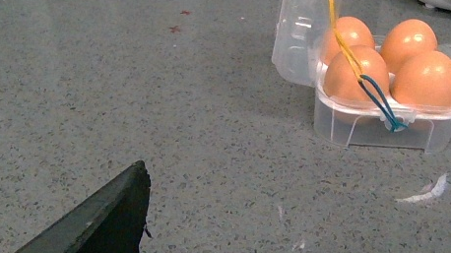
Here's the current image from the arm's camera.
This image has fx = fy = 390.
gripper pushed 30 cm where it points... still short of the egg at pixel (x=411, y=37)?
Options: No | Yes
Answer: No
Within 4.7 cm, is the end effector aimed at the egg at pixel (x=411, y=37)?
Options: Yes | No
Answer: No
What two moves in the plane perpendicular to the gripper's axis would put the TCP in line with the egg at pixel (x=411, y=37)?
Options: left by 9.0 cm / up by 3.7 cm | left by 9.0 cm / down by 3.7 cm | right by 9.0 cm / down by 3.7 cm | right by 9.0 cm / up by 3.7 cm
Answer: right by 9.0 cm / down by 3.7 cm
